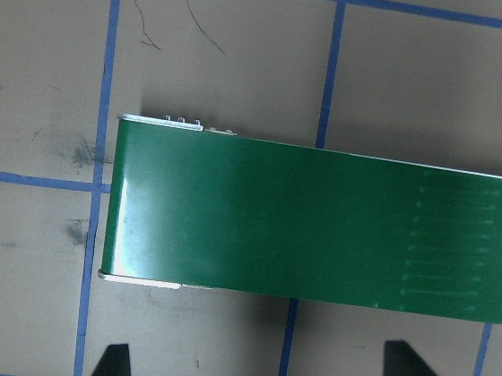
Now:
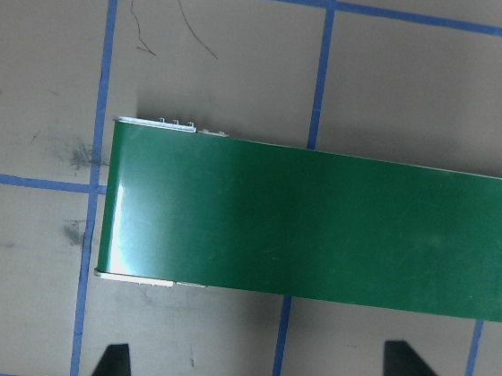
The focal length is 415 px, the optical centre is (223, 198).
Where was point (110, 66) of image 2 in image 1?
[113, 61]
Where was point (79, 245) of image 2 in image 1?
[82, 245]
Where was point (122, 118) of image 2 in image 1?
[126, 116]
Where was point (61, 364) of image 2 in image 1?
[64, 365]
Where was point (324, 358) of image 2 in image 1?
[330, 359]
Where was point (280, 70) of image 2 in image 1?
[288, 65]
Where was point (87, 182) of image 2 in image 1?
[90, 180]
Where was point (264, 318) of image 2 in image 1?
[270, 319]
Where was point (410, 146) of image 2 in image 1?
[421, 144]
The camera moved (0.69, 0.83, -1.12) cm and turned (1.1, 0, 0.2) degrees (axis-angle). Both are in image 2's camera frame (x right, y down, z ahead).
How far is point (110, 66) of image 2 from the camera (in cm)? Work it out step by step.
Same point in image 1: (113, 61)
Lens distortion: small
Without the rotation = (113, 61) rotated by (-1.1, 0, -0.2) degrees = (113, 70)
Parallax in y = 70 - 66 = 4 px, too small to triangulate
Depth by eye ≈ 46.4 cm
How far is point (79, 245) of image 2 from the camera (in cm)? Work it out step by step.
Same point in image 1: (82, 245)
Lens distortion: small
Without the rotation = (82, 245) rotated by (-1.1, 0, -0.2) degrees = (82, 254)
Parallax in y = 254 - 245 = 9 px, too small to triangulate
Depth by eye ≈ 48.0 cm
